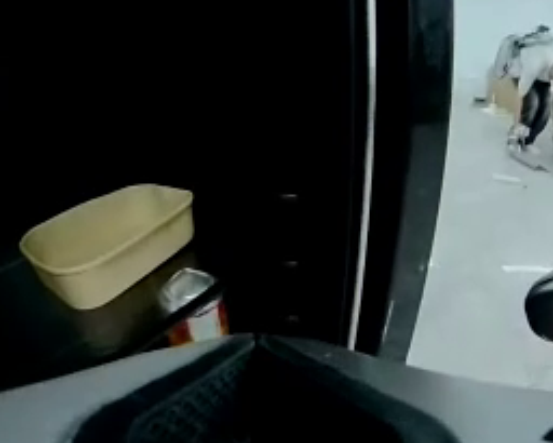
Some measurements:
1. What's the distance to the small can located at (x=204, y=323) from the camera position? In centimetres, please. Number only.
30.1
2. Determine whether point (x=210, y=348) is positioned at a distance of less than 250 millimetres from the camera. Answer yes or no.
Yes
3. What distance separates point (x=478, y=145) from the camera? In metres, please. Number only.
2.658
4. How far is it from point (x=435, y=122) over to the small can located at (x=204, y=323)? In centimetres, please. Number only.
26.1
